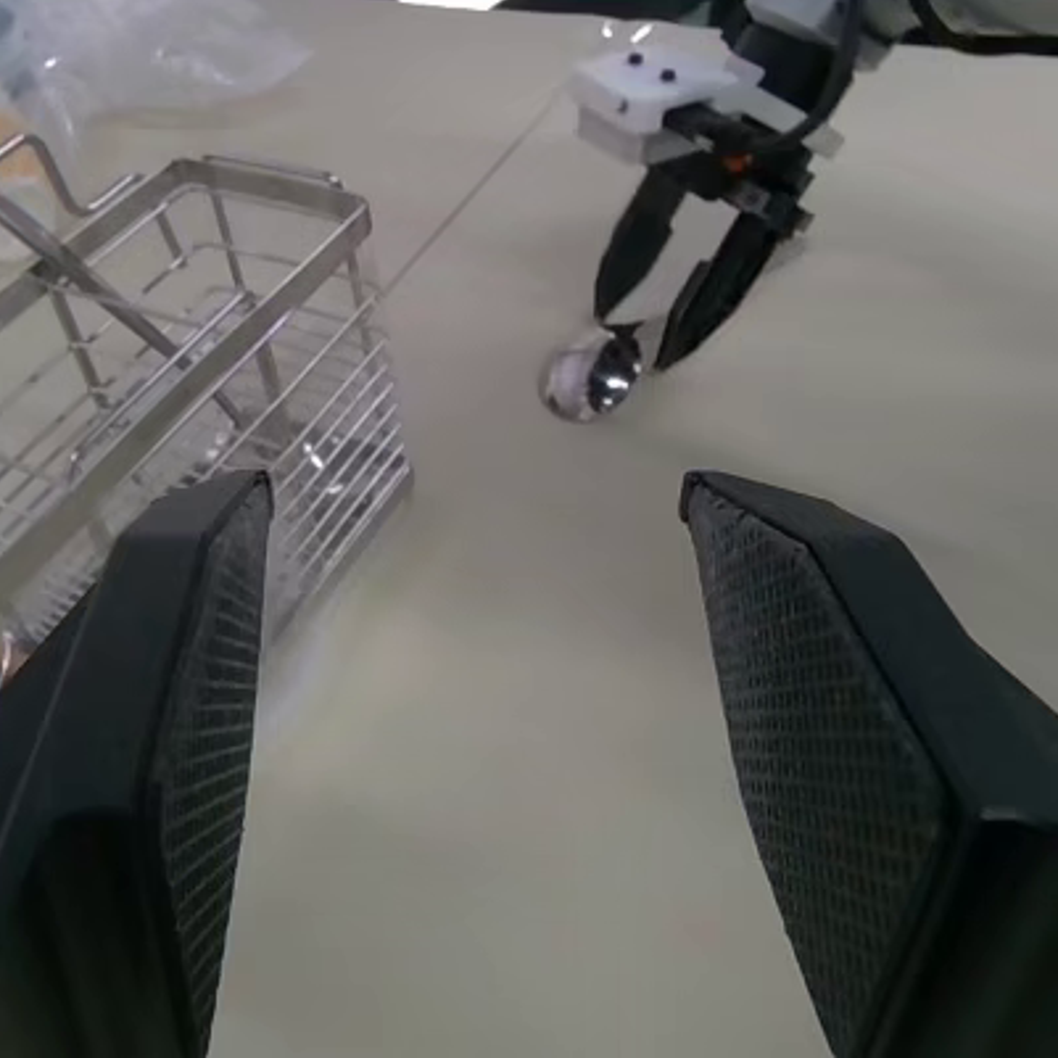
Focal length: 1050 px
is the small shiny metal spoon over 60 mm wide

No.

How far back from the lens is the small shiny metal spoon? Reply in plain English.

Roughly 422 mm.

